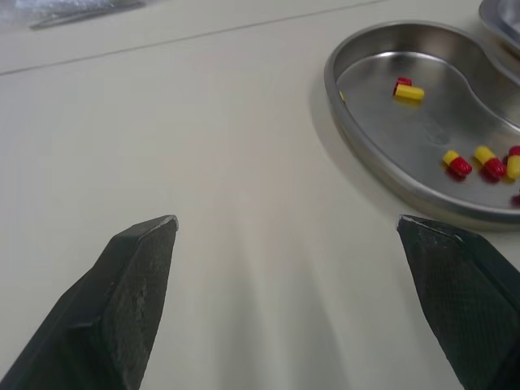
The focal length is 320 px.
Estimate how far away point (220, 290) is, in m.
0.154
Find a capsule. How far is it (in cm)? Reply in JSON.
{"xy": [493, 166], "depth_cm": 17.7}
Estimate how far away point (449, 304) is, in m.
0.075
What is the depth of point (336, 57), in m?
0.225
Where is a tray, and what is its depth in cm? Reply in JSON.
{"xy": [468, 110], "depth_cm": 20.9}
